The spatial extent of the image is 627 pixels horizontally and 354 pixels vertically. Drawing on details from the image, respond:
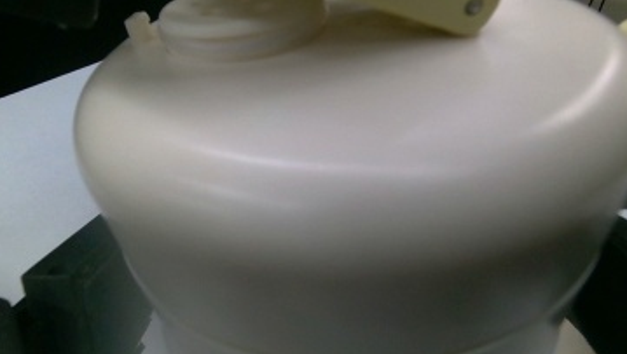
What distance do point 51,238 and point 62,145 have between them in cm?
9.7

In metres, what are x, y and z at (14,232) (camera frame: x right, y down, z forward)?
(-0.157, 0.029, 0.197)

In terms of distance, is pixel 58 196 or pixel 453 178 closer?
pixel 453 178

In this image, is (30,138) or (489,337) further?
(30,138)

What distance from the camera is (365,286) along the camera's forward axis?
4.6 centimetres

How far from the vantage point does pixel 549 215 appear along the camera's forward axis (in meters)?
0.048

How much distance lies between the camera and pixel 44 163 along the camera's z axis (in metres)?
0.247

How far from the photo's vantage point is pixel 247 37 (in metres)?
0.064

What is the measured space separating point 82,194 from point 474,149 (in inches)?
8.98

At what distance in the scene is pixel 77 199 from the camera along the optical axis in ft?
0.699

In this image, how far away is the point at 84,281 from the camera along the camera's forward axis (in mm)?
60

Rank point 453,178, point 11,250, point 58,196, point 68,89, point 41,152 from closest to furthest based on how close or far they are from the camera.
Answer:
point 453,178 < point 11,250 < point 58,196 < point 41,152 < point 68,89

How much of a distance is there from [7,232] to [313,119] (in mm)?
220

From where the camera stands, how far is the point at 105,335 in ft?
0.217

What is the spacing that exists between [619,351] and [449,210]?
53 millimetres

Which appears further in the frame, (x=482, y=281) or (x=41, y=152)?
(x=41, y=152)

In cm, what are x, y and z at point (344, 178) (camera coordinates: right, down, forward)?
(0.4, 0.0, 4.5)

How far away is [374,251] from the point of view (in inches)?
1.74

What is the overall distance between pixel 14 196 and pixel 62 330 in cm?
20.9

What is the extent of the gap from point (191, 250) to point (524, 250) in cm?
4.2

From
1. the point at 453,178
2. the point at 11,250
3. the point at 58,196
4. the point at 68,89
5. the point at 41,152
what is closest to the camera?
the point at 453,178

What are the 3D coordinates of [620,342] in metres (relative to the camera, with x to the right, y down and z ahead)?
(0.055, 0.030, 0.067)

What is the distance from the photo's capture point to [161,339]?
135 mm
